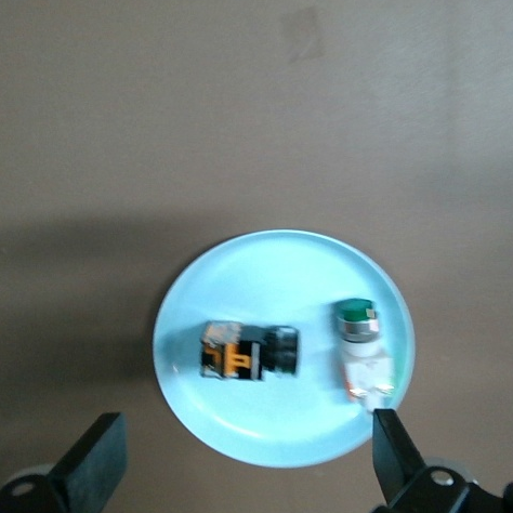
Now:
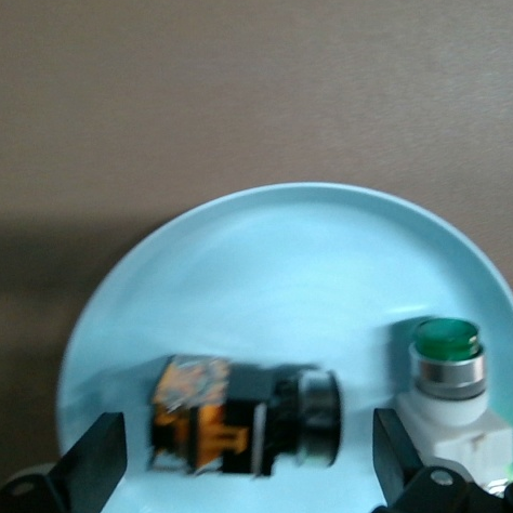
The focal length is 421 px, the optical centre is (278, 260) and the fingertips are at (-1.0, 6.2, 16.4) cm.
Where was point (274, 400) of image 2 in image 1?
[264, 342]
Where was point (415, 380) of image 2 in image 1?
[340, 332]
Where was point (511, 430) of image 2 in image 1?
[391, 358]
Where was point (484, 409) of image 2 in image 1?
[377, 347]
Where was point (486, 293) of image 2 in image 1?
[379, 286]
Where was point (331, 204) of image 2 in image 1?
[295, 238]
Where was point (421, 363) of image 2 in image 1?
[342, 322]
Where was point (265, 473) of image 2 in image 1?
[259, 379]
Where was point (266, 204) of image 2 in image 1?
[258, 239]
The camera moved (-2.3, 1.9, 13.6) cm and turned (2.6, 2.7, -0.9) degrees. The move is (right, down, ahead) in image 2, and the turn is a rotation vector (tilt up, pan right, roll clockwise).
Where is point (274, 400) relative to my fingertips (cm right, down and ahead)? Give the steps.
Same point in image 1: (264, 342)
Lens distortion: small
Without the rotation = (264, 342) rotated by (-2.6, -2.7, 0.9) degrees = (242, 362)
Shift in y = 362 − 400 = -38 px
Pixels from centre = 362 − 260 = 102 px
Depth = (focal length × move down − pixels from centre × move ahead) ÷ shift = (421 × 1.9 − 102 × 13.6) ÷ (-38) = (799.9 − 1387.2) ÷ (-38) = -587.3 ÷ (-38) = 15.5 cm
Right of the camera = (x − centre x) × depth ÷ focal length = (274 − 278) × 15.5 ÷ 421 = -0.1 cm
Down from the camera = (y − centre y) × depth ÷ focal length = (400 − 260) × 15.5 ÷ 421 = 5.2 cm
Offset = (right, down, depth) − fingertips = (-0.1, 5.2, 15.5) − (-1.0, 6.2, 16.4) = (0.9, -1.0, -0.9) cm
Between the fingers? maybe
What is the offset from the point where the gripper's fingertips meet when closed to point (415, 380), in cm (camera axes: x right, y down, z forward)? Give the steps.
Same point in image 1: (340, 332)
Lens distortion: small
Without the rotation = (340, 332) rotated by (-2.6, -2.7, 0.9) degrees = (319, 352)
Shift in x = 319 − 415 = -96 px
Pixels from centre = 319 − 278 = 41 px
Depth = (focal length × move right − pixels from centre × move ahead) ÷ shift = (421 × (-2.3) − 41 × 13.6) ÷ (-96) = (-968.3 − 557.6) ÷ (-96) = -1525.9 ÷ (-96) = 15.9 cm
Right of the camera = (x − centre x) × depth ÷ focal length = (415 − 278) × 15.9 ÷ 421 = 5.2 cm
Down from the camera = (y − centre y) × depth ÷ focal length = (380 − 260) × 15.9 ÷ 421 = 4.5 cm
Offset = (right, down, depth) − fingertips = (5.2, 4.5, 15.9) − (-1.0, 6.2, 16.4) = (6.2, -1.7, -0.5) cm
Between the fingers? no
